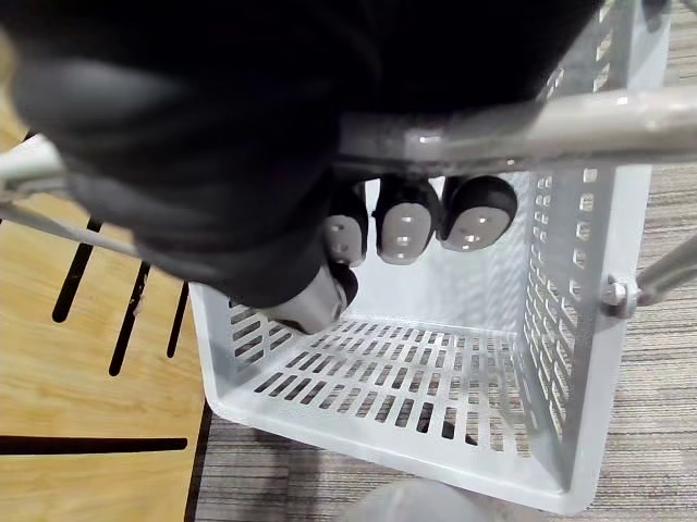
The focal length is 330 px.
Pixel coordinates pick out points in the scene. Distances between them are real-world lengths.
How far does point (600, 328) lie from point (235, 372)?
251mm

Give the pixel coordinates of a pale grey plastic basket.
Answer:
(545, 273)

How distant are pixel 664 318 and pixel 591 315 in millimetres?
603

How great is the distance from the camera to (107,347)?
45.9 cm

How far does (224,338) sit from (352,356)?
0.122 m

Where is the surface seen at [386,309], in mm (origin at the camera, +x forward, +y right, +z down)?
(372, 52, 41)

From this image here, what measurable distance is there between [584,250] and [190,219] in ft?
0.645

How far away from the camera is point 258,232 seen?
0.060 meters

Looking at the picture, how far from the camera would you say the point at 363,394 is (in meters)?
0.270

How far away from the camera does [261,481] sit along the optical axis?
578mm

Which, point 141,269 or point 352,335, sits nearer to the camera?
point 352,335

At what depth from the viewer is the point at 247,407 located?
0.867 feet

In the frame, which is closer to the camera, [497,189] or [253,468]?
[497,189]

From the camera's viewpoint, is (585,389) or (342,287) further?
(585,389)

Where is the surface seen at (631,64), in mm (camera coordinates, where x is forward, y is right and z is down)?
(125, 114, -82)

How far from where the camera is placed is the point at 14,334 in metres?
0.349

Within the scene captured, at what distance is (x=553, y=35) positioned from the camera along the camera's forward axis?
1.96 inches

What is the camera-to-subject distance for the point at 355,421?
0.249 metres
